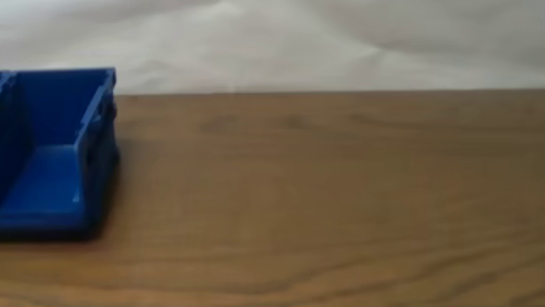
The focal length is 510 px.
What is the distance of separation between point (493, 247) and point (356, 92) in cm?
27.8

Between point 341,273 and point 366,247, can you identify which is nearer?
point 341,273

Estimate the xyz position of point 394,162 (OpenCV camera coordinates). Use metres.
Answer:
(0.111, 0.008, 0.489)

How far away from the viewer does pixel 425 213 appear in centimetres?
42.4

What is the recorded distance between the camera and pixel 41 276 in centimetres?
33.4

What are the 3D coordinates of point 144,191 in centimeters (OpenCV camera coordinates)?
(-11.1, 3.3, 42.9)

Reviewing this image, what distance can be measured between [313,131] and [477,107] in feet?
0.658

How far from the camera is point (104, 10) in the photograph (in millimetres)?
542

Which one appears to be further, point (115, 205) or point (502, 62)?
point (502, 62)

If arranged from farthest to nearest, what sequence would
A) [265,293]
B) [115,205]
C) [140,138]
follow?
[140,138], [115,205], [265,293]

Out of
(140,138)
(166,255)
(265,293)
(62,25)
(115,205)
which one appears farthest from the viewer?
(62,25)

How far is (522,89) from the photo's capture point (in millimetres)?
651

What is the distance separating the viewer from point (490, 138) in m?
0.539

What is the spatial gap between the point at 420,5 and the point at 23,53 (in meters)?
0.450

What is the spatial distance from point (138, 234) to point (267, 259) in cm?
10.0

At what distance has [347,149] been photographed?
0.505 meters

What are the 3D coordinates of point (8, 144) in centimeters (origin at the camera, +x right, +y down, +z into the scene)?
(-23.0, -0.7, 41.7)

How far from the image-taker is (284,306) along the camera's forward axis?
0.327m

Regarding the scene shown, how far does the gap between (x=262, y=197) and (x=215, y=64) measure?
0.724ft

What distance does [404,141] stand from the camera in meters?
0.526

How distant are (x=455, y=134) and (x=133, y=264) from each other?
358 mm

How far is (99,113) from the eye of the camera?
0.393m

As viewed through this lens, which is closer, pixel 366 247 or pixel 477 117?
pixel 366 247
